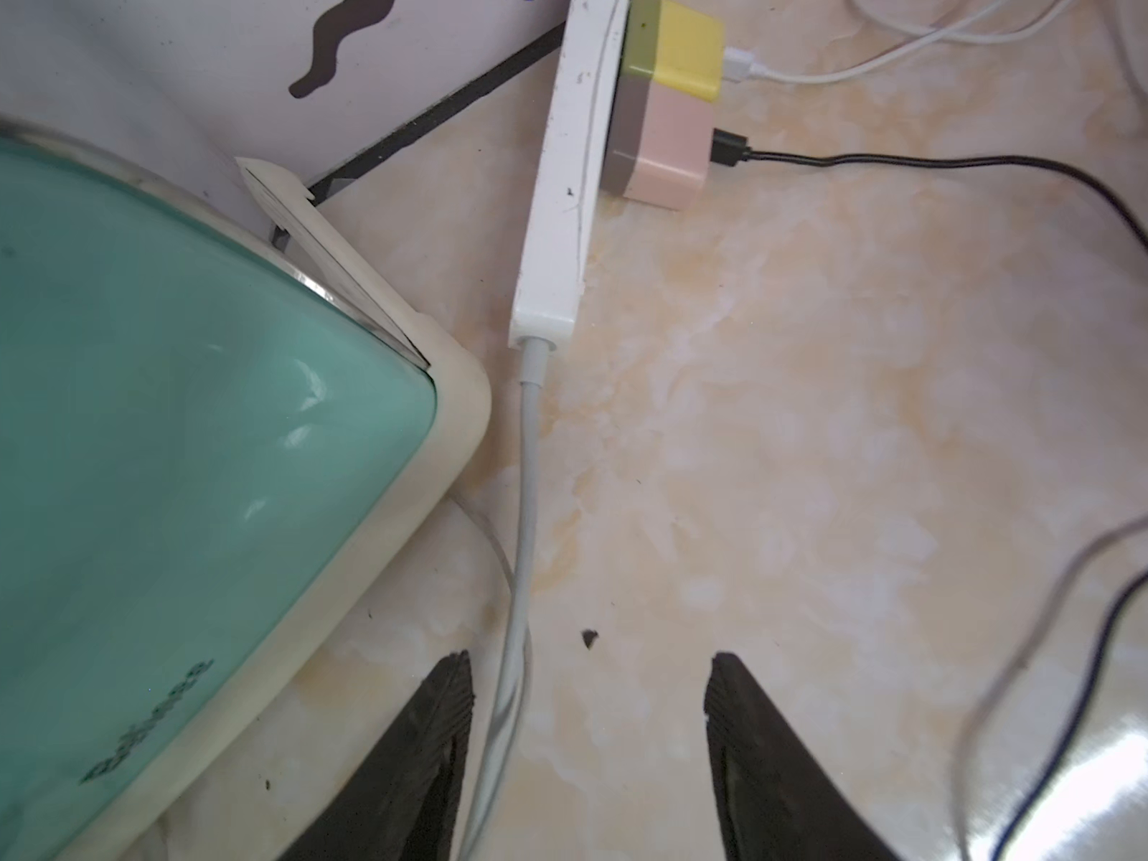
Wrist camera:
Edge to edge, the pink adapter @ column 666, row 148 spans 0.04 m.
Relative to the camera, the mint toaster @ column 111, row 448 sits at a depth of 0.09 m.
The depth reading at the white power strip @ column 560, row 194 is 0.19 m.
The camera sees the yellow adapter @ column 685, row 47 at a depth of 0.21 m.
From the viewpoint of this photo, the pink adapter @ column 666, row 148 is 0.20 m away.
